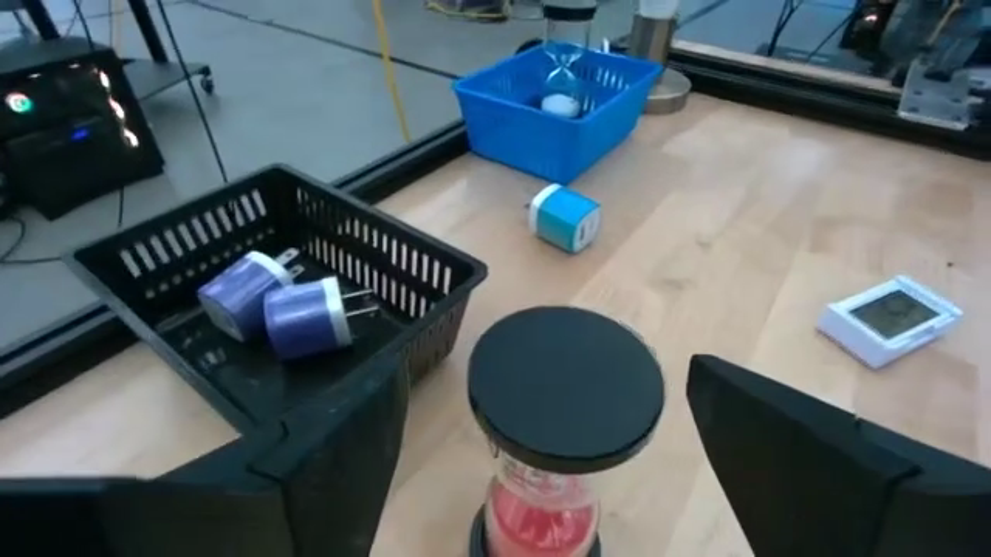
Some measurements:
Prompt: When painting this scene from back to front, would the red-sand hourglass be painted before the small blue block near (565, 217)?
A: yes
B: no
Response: B: no

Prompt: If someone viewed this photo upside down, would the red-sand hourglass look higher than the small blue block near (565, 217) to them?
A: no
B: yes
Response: B: yes

